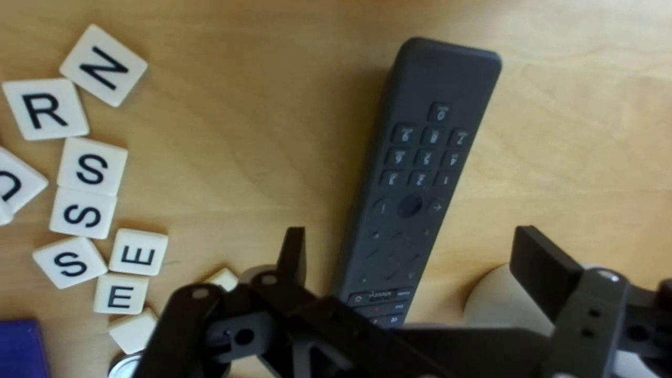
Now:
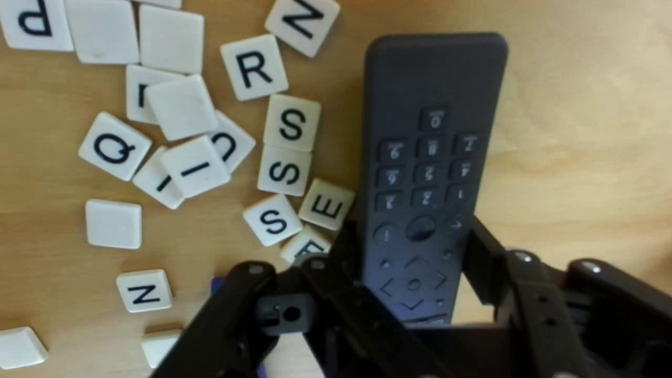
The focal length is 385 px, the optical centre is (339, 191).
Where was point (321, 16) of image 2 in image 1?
[126, 70]
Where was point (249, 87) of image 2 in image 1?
[38, 128]
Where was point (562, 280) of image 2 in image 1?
on the gripper
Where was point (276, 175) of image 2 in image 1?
[72, 218]
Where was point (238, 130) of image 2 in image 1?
[25, 170]
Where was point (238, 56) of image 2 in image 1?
[25, 96]
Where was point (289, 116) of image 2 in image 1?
[88, 161]
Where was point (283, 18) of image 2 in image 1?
[81, 66]
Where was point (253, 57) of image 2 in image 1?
[44, 99]
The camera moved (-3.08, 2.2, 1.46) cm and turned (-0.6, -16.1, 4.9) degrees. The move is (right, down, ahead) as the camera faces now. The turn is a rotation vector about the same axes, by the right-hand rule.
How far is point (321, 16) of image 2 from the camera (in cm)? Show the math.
In image 1: (126, 70)
Lens distortion: small
With the camera's turn undone = (126, 70) rotated by (0.6, 16.1, -4.9) degrees = (242, 91)
Shift in x = 242 - 321 = -79 px
Pixels from centre = 242 - 339 = -97 px
Depth = (focal length × move right - pixels from centre × move ahead) / shift = (385 × (-3.08) - (-97) × 1.46) / (-79) = (-1185.8 - (-141.62)) / (-79) = -1044.18 / (-79) = 13.2 cm
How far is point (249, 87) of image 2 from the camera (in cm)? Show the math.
In image 1: (38, 128)
Lens distortion: small
With the camera's turn undone = (38, 128) rotated by (0.6, 16.1, -4.9) degrees = (180, 152)
Shift in x = 180 - 249 = -69 px
Pixels from centre = 180 - 339 = -159 px
Depth = (focal length × move right - pixels from centre × move ahead) / shift = (385 × (-3.08) - (-159) × 1.46) / (-69) = (-1185.8 - (-232.14)) / (-69) = -953.66 / (-69) = 13.8 cm
